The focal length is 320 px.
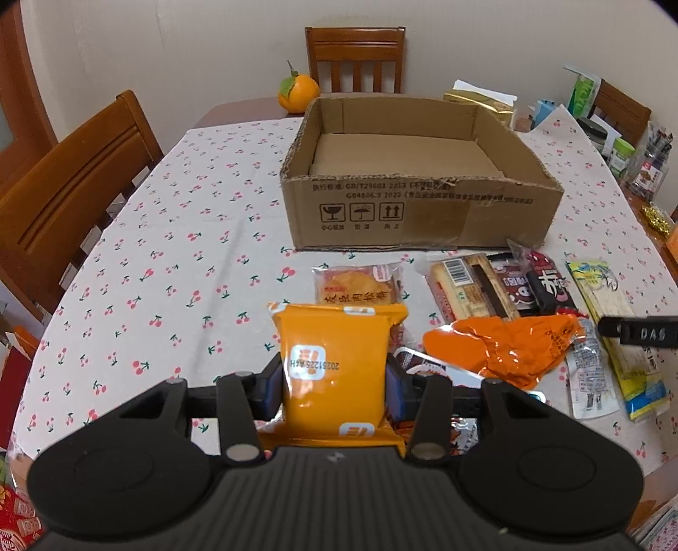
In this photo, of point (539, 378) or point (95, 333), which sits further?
point (95, 333)

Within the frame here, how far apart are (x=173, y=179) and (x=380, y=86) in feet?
3.329

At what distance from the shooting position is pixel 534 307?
232mm

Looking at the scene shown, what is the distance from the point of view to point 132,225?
331mm

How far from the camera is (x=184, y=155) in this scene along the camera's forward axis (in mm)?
448

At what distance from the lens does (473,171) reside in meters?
0.356

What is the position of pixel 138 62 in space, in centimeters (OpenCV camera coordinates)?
(-91.6, -103.4, 96.6)

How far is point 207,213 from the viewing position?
0.335 metres

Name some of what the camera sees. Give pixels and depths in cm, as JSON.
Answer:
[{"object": "meat-floss cake pack", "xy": [358, 284], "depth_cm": 23.4}, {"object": "orange fruit", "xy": [298, 91], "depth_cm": 48.7}, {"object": "orange snack packet", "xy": [337, 360], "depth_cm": 12.5}, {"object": "pale barcoded bar", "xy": [466, 288], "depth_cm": 22.9}, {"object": "wooden chair", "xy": [356, 55], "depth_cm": 97.7}, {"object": "cherry-print tablecloth", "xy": [170, 254], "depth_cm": 29.4}]

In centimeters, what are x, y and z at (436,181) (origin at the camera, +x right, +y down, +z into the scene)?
(7.7, -8.0, 22.5)

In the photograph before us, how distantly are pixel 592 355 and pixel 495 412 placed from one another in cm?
19.4

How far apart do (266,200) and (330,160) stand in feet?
0.320

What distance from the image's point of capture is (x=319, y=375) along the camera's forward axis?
124 millimetres

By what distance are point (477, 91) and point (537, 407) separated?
60.3 cm

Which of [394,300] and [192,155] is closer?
[394,300]

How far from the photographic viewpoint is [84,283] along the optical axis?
27.3 cm

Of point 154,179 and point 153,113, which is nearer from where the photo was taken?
point 154,179

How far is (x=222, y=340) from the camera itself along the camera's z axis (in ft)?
0.753
